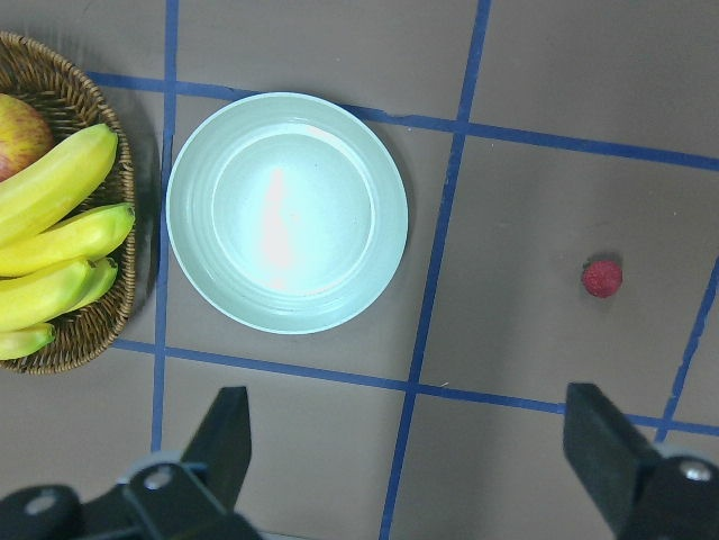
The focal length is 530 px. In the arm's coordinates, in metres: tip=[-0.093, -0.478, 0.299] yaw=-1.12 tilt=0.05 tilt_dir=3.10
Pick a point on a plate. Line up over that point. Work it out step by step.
Plate: pixel (288, 199)
Where the gripper would land: (398, 229)
Error right in the image: about -0.093 m
Error up in the image: about 0.024 m
Image right, in the arm's axes = (cos(yaw), sin(yaw)) = (cos(-1.12), sin(-1.12)) = (0.436, -0.900)
Image up, in the arm's axes = (-sin(yaw), cos(yaw)) = (0.900, 0.436)
Move = error right * image right + error up * image up = -0.093 * (0.436, -0.900) + 0.024 * (0.900, 0.436) = (-0.019, 0.094) m
Target = tip + move = (-0.093, -0.478) + (-0.019, 0.094) = (-0.112, -0.384) m
Length of the move = sqrt((-0.019)^2 + 0.094^2) = 0.096 m
Lined up before moving (within 0.02 m)? 0.096 >= 0.02, so no
